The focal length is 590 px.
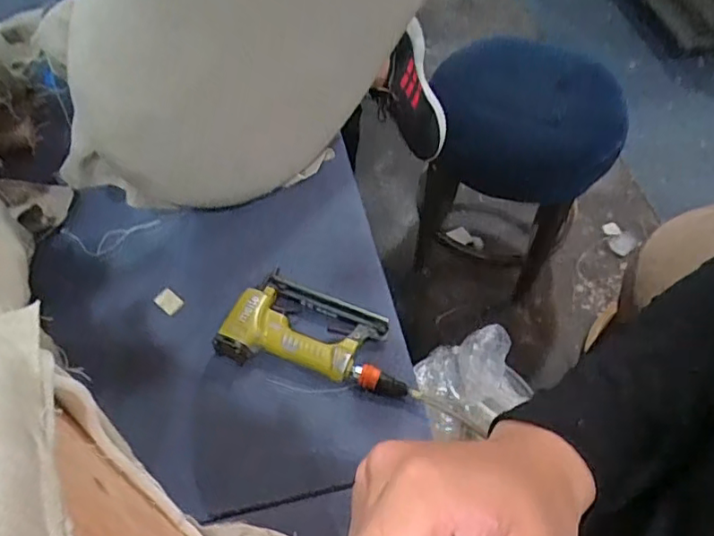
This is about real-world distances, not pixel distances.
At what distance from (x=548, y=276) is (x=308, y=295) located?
3.274 ft

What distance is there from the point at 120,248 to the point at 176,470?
1.131 feet

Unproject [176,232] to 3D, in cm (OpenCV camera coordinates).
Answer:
(-26.7, -5.2, 87.4)

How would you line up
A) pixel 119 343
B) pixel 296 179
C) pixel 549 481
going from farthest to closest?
pixel 296 179
pixel 119 343
pixel 549 481

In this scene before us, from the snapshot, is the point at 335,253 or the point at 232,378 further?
the point at 335,253

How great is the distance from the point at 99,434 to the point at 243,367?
0.253 meters

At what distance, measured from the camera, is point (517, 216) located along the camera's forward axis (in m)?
1.832

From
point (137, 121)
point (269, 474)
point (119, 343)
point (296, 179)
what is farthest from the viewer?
point (296, 179)

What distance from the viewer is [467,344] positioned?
1.156m

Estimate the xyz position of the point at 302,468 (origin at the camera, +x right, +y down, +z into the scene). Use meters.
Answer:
(-0.064, 0.236, 0.698)

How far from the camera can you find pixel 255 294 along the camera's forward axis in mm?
777

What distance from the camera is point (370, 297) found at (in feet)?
2.591

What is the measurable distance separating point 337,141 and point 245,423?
476 mm

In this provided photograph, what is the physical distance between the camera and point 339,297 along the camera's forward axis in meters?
0.789

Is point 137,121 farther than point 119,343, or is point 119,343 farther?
point 119,343

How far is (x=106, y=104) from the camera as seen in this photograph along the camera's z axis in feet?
2.005

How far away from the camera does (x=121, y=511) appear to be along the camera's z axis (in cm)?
43.4

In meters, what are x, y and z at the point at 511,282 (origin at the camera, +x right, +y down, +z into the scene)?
(0.422, 0.041, 1.624)

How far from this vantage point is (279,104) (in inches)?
33.87

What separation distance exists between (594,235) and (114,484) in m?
1.517

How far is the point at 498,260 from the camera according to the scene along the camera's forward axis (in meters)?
1.559

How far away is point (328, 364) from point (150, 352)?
23.2 cm

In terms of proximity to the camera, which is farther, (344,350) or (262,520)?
(344,350)
